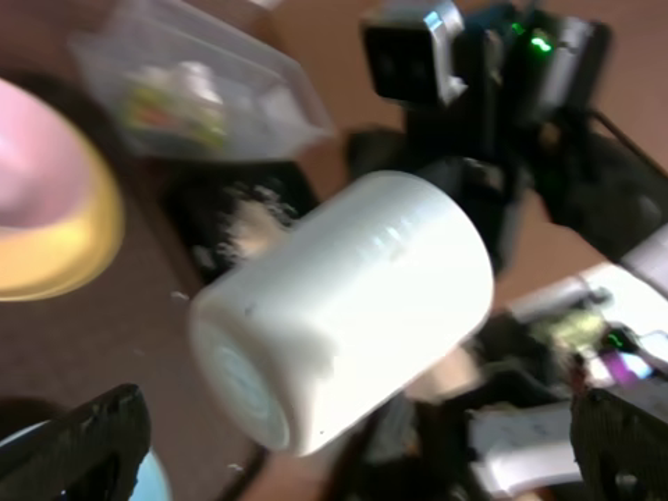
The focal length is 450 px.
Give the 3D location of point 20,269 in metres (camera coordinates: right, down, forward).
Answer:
(-0.222, 0.013, 0.331)

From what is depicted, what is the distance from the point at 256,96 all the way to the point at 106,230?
40.6 centimetres

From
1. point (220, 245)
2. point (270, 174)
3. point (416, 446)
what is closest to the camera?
point (416, 446)

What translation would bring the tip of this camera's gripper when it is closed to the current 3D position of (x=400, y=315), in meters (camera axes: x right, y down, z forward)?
(0.015, -0.015, 0.037)

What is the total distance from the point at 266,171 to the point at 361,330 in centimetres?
57.9

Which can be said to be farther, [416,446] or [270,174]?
[270,174]

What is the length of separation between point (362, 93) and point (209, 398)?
0.78 meters

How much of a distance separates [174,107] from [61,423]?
48.0 centimetres

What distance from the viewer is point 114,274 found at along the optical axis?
1.305 feet

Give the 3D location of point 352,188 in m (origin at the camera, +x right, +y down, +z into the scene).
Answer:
(0.007, -0.022, 0.164)

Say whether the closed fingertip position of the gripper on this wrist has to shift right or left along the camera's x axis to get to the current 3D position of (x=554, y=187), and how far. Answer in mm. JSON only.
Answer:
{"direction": "right", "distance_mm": 134}

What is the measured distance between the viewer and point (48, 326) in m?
0.34

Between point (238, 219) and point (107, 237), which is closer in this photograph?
point (107, 237)

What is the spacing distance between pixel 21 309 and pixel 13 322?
0.01 m

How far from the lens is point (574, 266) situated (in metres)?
0.85

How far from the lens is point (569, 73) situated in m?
0.25

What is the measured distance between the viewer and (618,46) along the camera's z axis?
0.84 m

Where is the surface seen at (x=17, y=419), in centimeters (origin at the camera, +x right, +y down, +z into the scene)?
(-19.9, 10.7, 29.4)

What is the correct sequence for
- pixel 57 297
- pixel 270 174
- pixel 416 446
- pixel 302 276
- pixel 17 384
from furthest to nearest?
pixel 270 174 > pixel 416 446 > pixel 57 297 > pixel 17 384 > pixel 302 276

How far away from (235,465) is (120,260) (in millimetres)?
210

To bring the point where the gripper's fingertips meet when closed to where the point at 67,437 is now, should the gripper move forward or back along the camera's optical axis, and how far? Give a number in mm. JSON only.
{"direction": "back", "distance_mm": 20}

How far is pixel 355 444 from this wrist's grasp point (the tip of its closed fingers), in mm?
488

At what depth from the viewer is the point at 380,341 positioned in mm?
130

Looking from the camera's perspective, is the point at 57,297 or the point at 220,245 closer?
the point at 57,297

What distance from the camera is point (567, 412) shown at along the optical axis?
40.9 centimetres

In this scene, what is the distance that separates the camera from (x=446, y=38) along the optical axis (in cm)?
19.5

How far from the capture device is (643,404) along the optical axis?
15.00 inches
